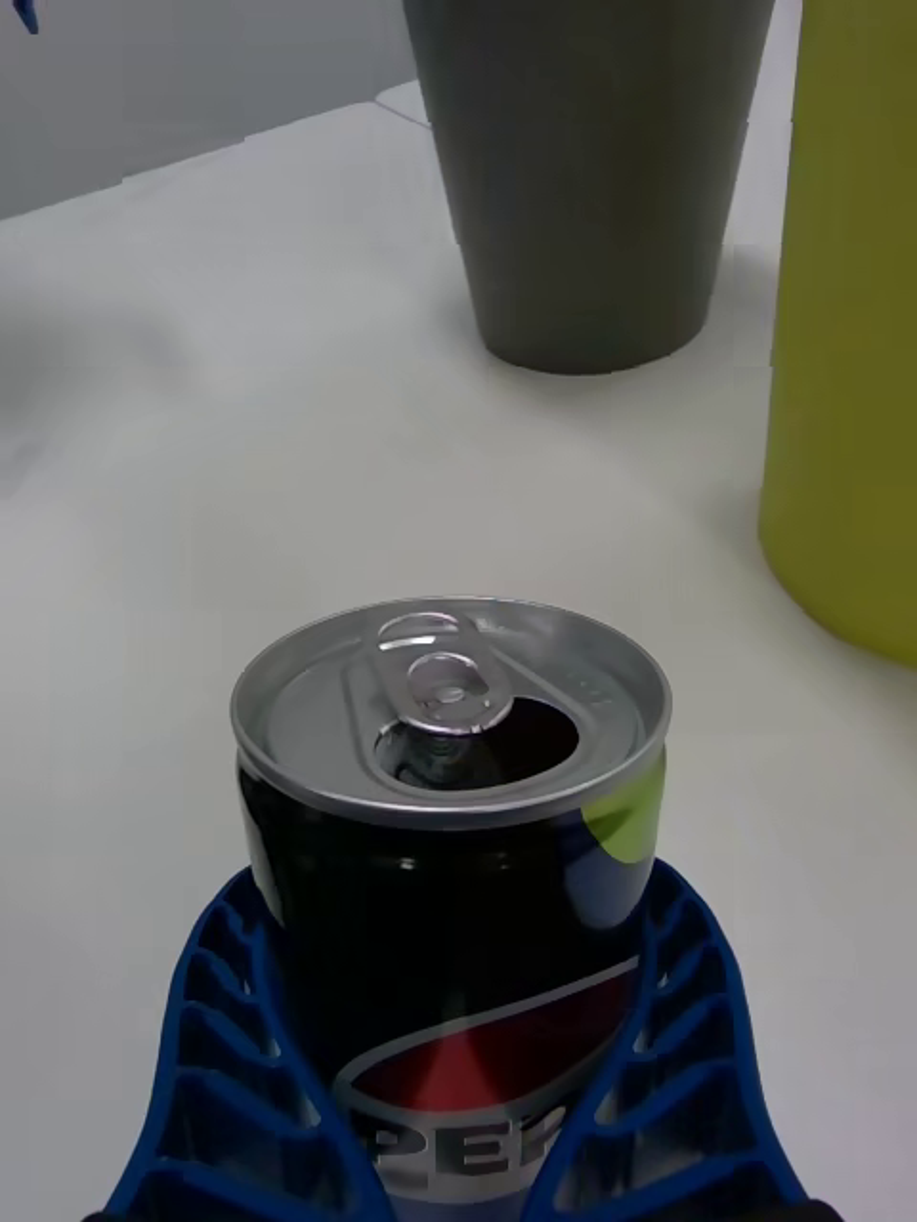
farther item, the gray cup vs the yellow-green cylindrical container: The gray cup.
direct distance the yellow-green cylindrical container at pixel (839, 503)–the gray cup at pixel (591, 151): 21.8cm.
